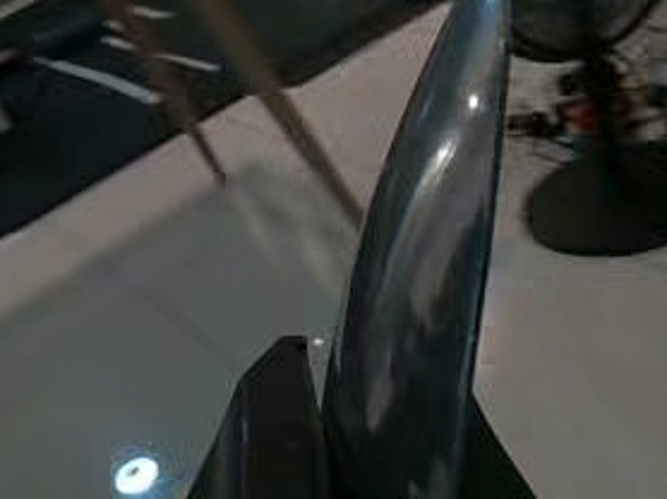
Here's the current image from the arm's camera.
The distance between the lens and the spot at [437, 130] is 71 millimetres.
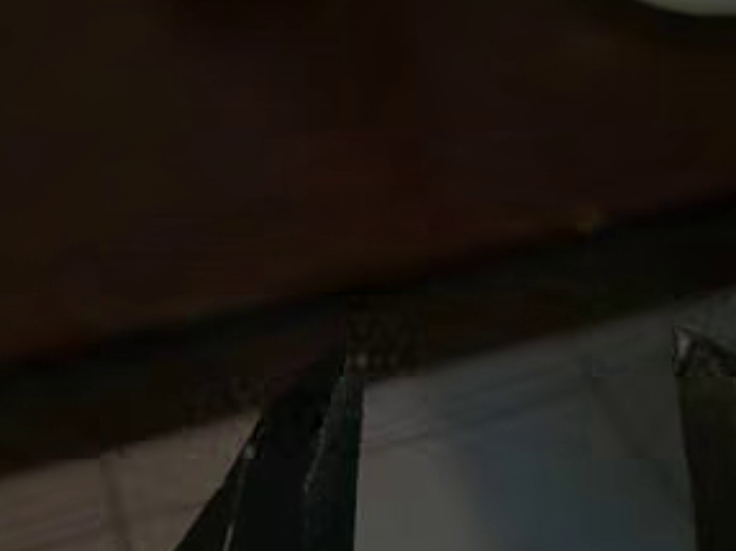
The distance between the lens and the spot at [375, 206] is 354 millimetres.
